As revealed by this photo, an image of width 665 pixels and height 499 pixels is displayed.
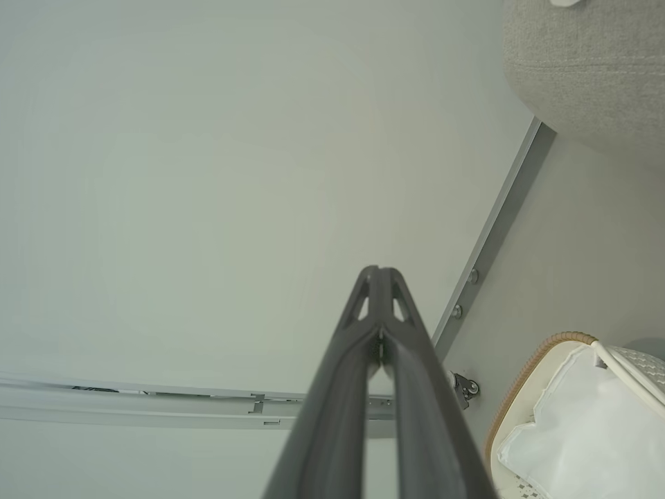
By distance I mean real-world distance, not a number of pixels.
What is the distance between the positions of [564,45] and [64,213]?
0.743 meters

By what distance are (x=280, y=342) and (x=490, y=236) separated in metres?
0.563

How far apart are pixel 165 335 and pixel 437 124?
705mm

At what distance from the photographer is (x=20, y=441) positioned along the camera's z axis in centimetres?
67.0

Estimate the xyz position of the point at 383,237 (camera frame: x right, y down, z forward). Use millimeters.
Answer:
(106, -25, 696)

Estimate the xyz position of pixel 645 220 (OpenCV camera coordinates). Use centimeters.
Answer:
(44.3, -4.1, 42.7)

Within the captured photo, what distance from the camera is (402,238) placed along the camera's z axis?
0.700 metres

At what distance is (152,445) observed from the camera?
708 millimetres

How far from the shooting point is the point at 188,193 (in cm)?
62.4

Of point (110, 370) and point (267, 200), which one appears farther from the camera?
point (110, 370)

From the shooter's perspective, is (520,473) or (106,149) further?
(106,149)

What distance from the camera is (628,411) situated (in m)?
0.364

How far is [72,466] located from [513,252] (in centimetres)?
95.9

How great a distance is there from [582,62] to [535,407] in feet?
1.448

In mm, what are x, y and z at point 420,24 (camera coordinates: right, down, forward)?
(139, -355, 516)

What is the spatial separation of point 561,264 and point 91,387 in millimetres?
1041

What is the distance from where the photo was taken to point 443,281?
0.760m

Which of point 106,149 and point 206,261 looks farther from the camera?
point 206,261

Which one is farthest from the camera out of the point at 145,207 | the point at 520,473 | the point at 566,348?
the point at 145,207

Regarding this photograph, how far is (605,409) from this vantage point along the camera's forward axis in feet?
1.293

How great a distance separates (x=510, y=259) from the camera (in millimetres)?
706

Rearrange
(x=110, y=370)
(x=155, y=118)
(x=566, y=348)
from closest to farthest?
(x=566, y=348) → (x=155, y=118) → (x=110, y=370)

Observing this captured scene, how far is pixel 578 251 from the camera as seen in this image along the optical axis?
53.4 cm
